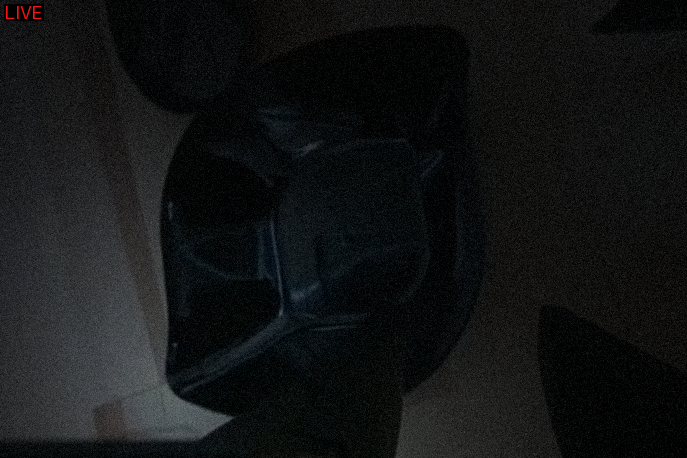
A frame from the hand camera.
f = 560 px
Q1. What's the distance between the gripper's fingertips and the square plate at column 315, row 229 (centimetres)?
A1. 4

